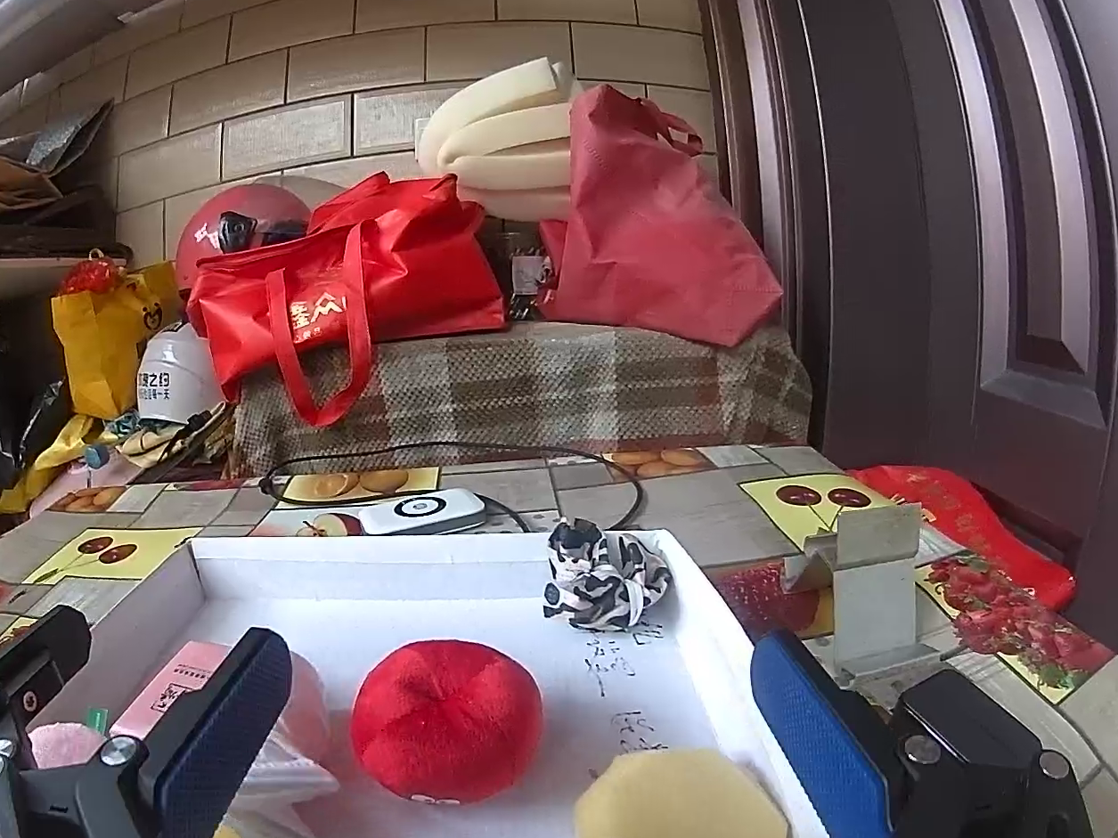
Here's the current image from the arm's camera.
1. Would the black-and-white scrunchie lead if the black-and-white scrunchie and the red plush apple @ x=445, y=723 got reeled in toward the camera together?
No.
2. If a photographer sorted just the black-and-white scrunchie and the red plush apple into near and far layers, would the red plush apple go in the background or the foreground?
The foreground.
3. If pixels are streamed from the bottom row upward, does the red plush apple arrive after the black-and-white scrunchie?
No.
